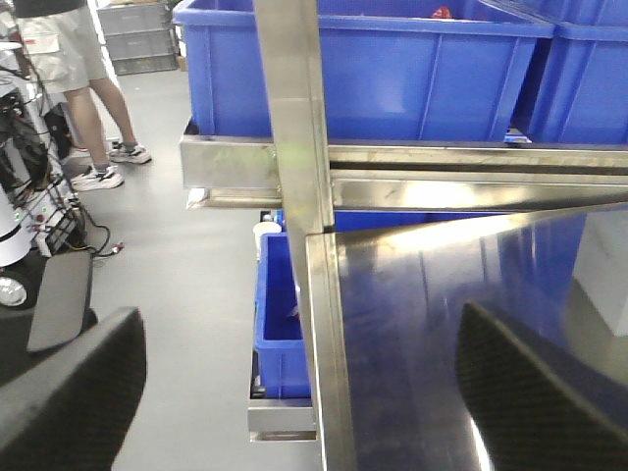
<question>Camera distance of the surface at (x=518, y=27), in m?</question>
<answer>It's 0.596 meters away.</answer>
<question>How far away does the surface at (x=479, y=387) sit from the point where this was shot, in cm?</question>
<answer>Roughly 10.9 centimeters.</answer>
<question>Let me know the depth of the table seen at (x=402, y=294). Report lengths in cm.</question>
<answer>About 51.3 centimeters.</answer>
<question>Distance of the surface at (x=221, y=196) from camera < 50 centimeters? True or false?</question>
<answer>False.</answer>
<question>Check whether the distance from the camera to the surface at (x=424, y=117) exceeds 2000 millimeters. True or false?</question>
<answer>False.</answer>
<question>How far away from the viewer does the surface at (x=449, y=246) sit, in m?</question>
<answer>The surface at (x=449, y=246) sits about 0.581 meters away.</answer>
